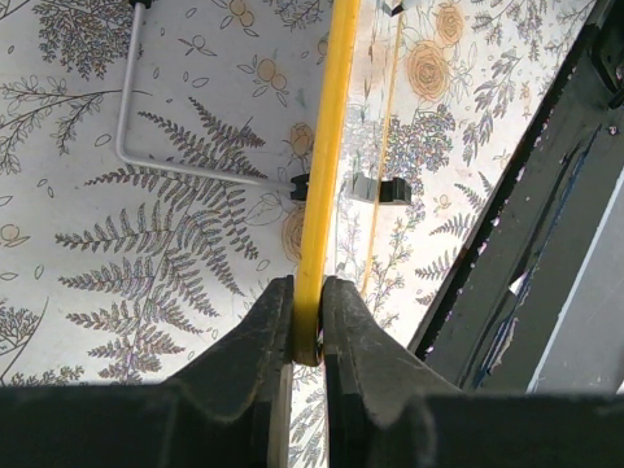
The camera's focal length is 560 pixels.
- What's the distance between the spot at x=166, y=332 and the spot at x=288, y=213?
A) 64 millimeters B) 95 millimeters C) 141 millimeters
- B) 95 millimeters
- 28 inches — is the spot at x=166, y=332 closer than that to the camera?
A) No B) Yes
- B) Yes
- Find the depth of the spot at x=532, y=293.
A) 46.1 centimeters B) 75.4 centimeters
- A) 46.1 centimeters
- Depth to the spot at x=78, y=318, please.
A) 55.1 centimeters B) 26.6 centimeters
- B) 26.6 centimeters
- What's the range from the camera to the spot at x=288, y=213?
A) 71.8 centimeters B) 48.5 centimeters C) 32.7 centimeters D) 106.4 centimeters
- C) 32.7 centimeters
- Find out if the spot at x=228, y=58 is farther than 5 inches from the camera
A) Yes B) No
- A) Yes
